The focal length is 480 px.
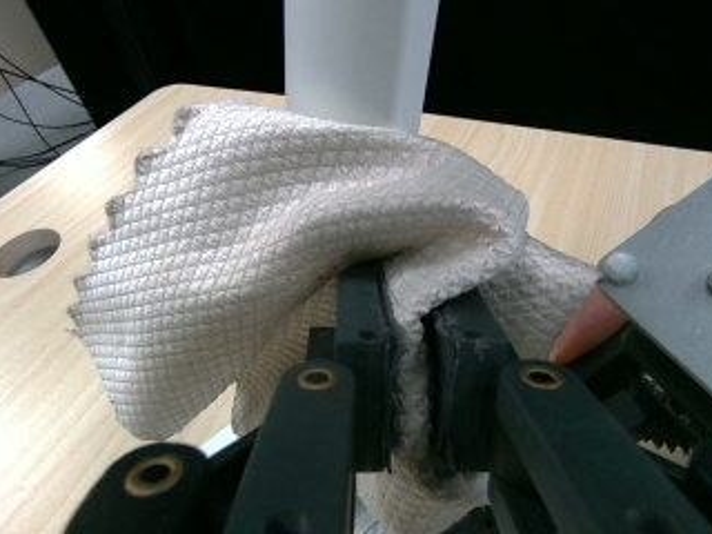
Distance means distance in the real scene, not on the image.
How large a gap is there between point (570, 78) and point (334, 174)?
1.029m

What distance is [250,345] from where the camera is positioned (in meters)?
0.127

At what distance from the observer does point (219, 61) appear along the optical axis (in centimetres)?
138.9

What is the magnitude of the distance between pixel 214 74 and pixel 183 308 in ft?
4.906

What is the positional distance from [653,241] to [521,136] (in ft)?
1.020

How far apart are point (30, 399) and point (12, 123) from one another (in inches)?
86.52

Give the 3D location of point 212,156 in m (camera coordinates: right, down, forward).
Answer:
(-0.033, -0.025, 0.111)

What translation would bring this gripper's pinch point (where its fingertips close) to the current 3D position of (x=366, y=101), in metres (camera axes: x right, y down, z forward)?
(-0.008, -0.050, 0.011)

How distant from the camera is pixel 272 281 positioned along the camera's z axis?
4.32 inches

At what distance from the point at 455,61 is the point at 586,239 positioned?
866 mm

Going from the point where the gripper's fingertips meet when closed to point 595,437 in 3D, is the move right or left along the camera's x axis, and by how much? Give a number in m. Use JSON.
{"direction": "right", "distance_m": 0.018}

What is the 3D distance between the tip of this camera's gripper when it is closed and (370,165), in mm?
32

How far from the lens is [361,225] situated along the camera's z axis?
100mm

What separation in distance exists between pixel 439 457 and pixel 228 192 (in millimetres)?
73

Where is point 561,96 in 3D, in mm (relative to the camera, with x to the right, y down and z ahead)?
(432, -357, 1006)

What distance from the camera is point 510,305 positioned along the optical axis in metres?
0.107

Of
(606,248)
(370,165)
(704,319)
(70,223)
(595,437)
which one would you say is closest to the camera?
(595,437)

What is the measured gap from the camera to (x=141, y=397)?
0.435 feet

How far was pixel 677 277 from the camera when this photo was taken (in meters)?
0.084

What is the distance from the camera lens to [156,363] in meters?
0.124

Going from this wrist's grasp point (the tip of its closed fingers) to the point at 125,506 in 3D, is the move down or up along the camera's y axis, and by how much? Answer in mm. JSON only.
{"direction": "down", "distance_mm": 18}

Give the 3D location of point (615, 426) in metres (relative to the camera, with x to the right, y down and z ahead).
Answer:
(0.032, 0.020, 0.059)

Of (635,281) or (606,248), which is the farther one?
(606,248)

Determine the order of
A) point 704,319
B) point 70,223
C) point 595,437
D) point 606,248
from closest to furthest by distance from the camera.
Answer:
point 595,437 → point 704,319 → point 606,248 → point 70,223

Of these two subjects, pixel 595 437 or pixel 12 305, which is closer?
pixel 595 437

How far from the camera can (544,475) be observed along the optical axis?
0.057 m

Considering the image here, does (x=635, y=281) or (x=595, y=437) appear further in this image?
(x=635, y=281)
